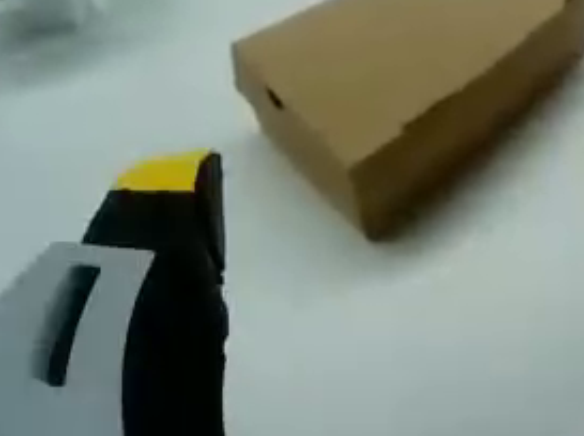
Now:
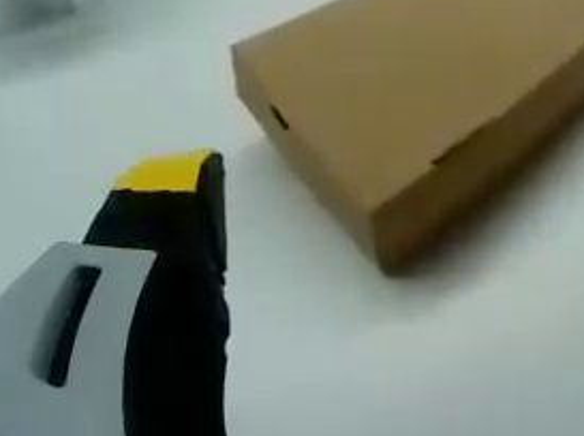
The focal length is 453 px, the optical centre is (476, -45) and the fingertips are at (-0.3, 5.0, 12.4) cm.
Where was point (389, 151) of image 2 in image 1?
[368, 119]
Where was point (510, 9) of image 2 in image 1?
[470, 5]
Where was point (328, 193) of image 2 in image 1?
[317, 171]
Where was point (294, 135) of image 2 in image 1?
[287, 112]
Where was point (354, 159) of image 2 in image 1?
[338, 126]
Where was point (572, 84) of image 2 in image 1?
[530, 66]
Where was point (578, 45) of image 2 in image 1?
[529, 31]
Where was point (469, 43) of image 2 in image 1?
[435, 33]
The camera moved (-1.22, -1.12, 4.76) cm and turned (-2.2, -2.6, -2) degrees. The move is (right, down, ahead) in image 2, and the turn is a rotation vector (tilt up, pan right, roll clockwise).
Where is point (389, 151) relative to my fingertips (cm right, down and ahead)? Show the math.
Same point in image 1: (368, 119)
Lens distortion: large, but it has little effect on this depth
Corrected for the turn = (368, 119) rotated by (2.2, 2.6, 2) degrees = (386, 95)
Parallax in y = 95 - 151 = -56 px
Pixels from centre = 95 - (-45) = 140 px
Depth = (focal length · move down - pixels from centre · move ahead) / parallax = (453 · (-1.12) - 140 · 4.76) / (-56) = (-507.36 - 666.4) / (-56) = -1173.76 / (-56) = 21.0 cm
Right of the camera ≈ -4.4 cm
Down from the camera ≈ 9.8 cm
Offset = (right, down, depth) - fingertips = (-4.4, 9.8, 21.0) - (-0.3, 5.0, 12.4) = (-4.1, 4.8, 8.6) cm
Is that point where the fingertips would close? no
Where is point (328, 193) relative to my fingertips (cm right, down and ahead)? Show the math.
Same point in image 1: (317, 171)
Lens distortion: too large to triangulate
Depth by eye ≈ 21.1 cm
Right of the camera ≈ -8.0 cm
Down from the camera ≈ 12.9 cm
Offset = (right, down, depth) - fingertips = (-8.0, 12.9, 21.1) - (-0.3, 5.0, 12.4) = (-7.7, 7.9, 8.7) cm
Is that point where the fingertips would close? no
